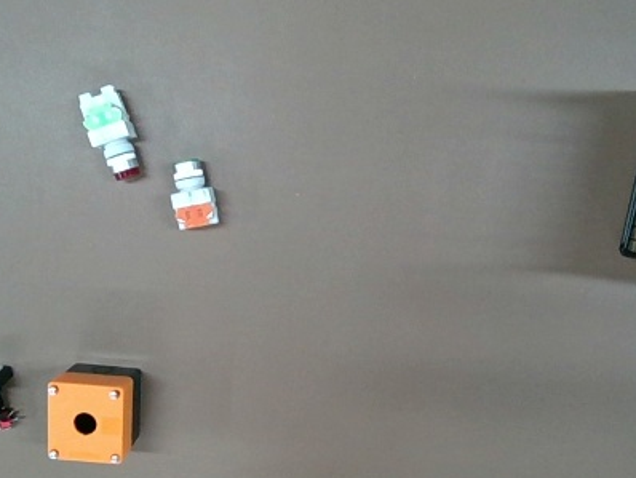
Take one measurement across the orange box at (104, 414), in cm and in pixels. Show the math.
Real size ≈ 8.2 cm
Opposite edges: (48, 411), (138, 416)
Size in pixels = √((138 - 48)² + (416 - 411)²) = 90 px
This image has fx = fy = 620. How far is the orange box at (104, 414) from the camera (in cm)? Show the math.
Distance from the camera = focal length × real size / size in pixels = 620 × 8.2 / 90 = 56.5 cm
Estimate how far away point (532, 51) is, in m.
0.58
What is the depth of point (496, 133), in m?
0.59
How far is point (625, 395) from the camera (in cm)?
64.0
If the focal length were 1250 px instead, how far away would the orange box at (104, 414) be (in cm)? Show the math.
Distance from the camera = focal length × real size / size in pixels = 1250 × 8.2 / 90 = 113.9 cm
